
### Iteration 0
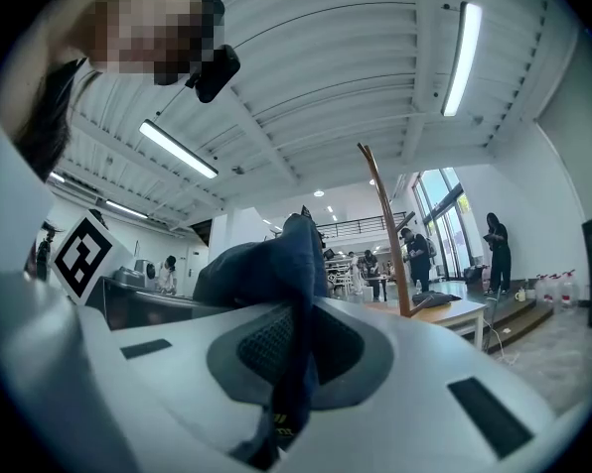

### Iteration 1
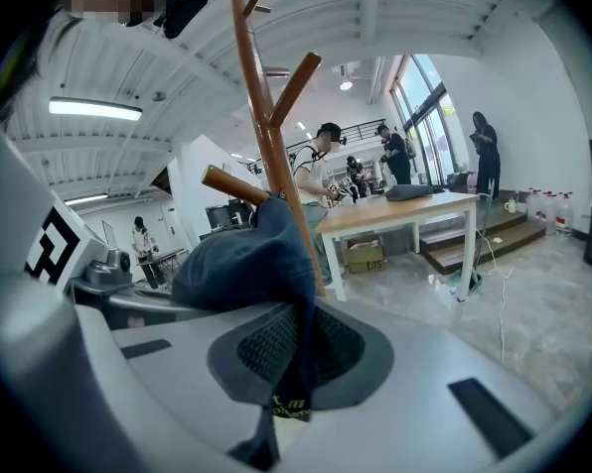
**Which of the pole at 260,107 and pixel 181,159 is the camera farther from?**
pixel 181,159

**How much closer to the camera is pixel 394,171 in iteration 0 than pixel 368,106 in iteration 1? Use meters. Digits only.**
2.83

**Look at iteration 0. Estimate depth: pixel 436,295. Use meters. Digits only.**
1.06

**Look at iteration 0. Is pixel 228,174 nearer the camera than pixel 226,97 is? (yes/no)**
No

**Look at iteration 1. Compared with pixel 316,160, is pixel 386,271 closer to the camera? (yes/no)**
No

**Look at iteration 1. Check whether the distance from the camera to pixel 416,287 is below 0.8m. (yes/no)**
No

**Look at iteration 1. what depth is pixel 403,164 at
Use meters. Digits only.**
1.97

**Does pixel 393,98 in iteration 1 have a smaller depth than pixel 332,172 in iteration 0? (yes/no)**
No

